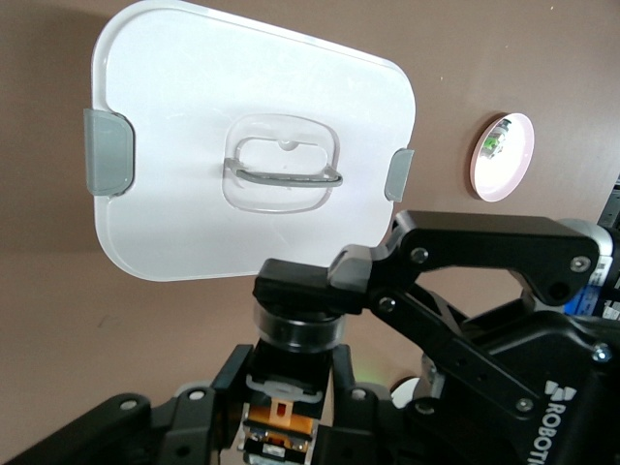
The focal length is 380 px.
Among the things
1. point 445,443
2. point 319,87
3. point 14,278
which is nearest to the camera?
point 445,443

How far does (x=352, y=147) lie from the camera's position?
0.400m

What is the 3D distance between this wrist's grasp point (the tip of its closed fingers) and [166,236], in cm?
21.8

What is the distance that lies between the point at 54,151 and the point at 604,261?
0.474 metres

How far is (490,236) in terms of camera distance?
0.122 m

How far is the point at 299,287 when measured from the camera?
133mm

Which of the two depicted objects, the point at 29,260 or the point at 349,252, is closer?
the point at 349,252

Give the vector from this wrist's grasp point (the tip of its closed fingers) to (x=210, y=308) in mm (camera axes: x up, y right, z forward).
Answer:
(-47, -145, 403)

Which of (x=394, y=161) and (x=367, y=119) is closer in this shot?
(x=367, y=119)

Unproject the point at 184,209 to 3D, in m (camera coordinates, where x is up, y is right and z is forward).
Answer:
(0.024, -0.114, 0.334)

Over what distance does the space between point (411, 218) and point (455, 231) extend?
0.83 inches

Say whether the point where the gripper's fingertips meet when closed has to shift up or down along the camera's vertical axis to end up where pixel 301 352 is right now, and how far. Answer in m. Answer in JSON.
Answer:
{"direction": "up", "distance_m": 0.023}

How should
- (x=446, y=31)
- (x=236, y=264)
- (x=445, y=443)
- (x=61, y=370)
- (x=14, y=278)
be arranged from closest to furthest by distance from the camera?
(x=445, y=443)
(x=236, y=264)
(x=14, y=278)
(x=61, y=370)
(x=446, y=31)

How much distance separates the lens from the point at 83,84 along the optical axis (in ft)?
1.275

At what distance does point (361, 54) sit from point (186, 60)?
0.172 meters

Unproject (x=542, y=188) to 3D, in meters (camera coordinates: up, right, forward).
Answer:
(0.118, 0.562, 0.915)

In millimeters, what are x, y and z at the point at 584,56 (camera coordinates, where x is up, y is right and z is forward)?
(388, 585, 803)

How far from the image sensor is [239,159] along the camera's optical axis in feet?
1.123

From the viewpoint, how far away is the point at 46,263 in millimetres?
434

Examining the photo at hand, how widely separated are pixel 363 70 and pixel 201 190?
7.80 inches

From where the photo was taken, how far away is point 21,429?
1.614ft

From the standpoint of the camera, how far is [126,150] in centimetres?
29.2

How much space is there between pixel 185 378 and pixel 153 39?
0.496 metres

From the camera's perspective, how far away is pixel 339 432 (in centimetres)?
9.3

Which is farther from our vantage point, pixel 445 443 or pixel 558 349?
pixel 558 349

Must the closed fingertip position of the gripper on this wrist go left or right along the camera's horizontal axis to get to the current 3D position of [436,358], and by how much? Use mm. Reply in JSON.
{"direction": "right", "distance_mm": 51}

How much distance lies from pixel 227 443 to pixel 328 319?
5.3cm
